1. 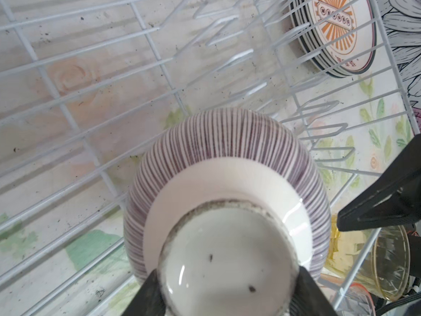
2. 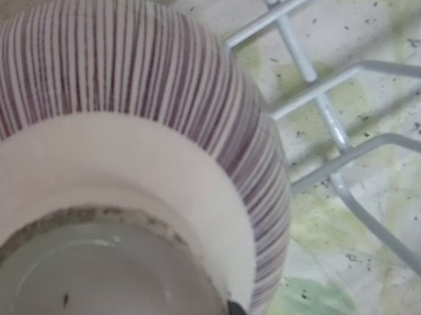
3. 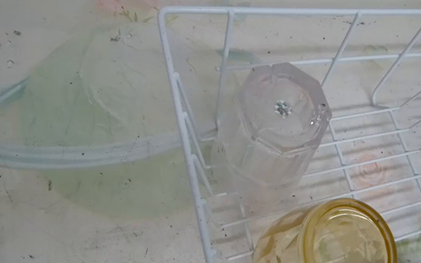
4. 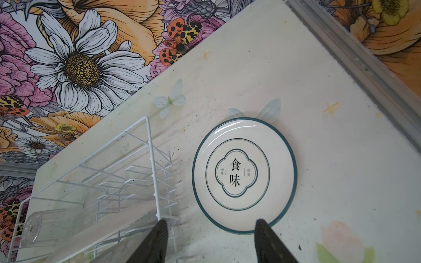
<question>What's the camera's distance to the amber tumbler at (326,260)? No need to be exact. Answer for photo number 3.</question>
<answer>Estimated at 7 inches.</answer>
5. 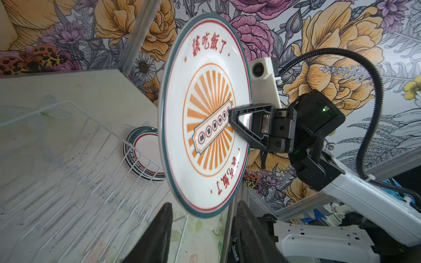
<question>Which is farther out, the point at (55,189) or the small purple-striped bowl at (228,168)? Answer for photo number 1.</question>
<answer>The point at (55,189), I'd say.</answer>
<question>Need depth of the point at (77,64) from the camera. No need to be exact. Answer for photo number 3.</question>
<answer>13 inches or so.</answer>
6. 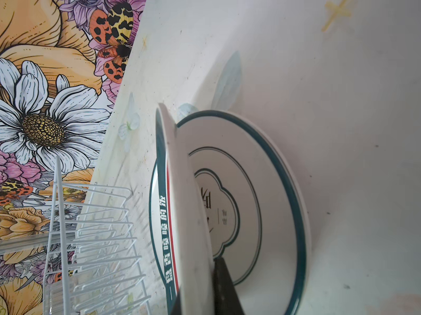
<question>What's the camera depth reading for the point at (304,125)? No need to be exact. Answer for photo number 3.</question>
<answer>About 8 inches.</answer>
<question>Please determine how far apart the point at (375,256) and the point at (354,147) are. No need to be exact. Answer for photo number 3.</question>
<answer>I'd say 7 inches.</answer>
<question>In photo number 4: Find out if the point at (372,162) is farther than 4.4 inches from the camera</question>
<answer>Yes.</answer>
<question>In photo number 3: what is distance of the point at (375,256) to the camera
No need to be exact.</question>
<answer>7 inches.</answer>
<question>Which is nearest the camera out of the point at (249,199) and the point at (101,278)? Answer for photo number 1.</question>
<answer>I'd say the point at (249,199).</answer>
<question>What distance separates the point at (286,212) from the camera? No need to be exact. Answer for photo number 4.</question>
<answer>Somewhere near 9 inches.</answer>
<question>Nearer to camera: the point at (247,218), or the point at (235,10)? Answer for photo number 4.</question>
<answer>Looks like the point at (247,218).</answer>
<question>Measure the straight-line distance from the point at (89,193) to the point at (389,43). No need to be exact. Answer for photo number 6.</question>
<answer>It's about 30 inches.</answer>
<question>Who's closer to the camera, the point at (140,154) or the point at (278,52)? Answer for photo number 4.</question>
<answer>Pretty sure it's the point at (278,52).</answer>
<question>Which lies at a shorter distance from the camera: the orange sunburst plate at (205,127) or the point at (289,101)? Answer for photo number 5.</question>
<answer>It's the orange sunburst plate at (205,127).</answer>
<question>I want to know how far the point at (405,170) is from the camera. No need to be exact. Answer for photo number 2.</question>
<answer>It's 8 inches away.</answer>
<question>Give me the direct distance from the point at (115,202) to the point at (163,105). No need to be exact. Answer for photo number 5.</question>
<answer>About 14 inches apart.</answer>
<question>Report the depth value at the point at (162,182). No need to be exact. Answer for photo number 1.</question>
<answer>It's about 4 inches away.</answer>
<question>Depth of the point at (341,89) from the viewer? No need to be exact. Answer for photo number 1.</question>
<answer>I'd estimate 15 inches.</answer>
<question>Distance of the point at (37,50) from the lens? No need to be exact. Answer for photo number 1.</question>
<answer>Maybe 7 inches.</answer>
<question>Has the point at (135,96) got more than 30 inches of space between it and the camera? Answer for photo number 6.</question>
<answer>No.</answer>
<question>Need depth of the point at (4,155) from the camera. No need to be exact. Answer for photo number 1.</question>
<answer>7 inches or so.</answer>
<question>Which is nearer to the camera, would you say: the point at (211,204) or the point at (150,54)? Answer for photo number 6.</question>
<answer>I'd say the point at (211,204).</answer>
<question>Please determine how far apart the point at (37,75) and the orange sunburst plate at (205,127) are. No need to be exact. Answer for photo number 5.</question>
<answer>approx 22 inches</answer>
